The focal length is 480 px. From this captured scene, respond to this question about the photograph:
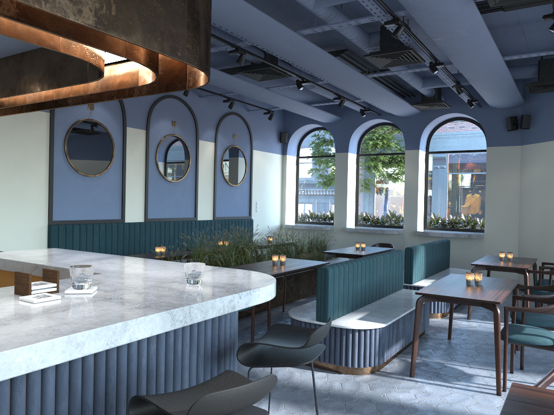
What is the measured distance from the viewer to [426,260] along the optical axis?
706cm

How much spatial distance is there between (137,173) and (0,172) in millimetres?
2204

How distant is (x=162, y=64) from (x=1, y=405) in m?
2.15

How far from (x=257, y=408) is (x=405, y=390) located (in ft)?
8.52

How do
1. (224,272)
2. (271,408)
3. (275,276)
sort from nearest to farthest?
(224,272) → (271,408) → (275,276)

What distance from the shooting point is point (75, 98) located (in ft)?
11.5

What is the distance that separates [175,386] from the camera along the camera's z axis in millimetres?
2224

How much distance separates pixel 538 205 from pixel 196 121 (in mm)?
6356

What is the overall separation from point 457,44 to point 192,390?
16.8 feet

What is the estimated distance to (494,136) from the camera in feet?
30.1

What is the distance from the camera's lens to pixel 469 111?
30.9ft

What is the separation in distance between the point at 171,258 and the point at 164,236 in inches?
98.6

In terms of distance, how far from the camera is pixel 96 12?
191cm

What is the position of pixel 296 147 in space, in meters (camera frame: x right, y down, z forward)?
(0.49, -1.51, 12.00)

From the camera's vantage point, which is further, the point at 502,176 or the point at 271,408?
the point at 502,176

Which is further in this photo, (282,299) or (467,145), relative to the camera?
(467,145)

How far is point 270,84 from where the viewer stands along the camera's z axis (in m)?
9.68

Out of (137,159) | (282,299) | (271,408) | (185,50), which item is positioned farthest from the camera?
(137,159)

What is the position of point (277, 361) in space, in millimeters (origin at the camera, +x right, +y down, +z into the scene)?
(4, 729, 2265)

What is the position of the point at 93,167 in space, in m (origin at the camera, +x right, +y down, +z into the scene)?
(-2.73, -0.59, 7.15)

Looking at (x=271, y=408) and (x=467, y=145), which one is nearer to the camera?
(x=271, y=408)

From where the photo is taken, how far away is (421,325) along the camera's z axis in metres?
5.43

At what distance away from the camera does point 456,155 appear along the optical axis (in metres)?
10.0
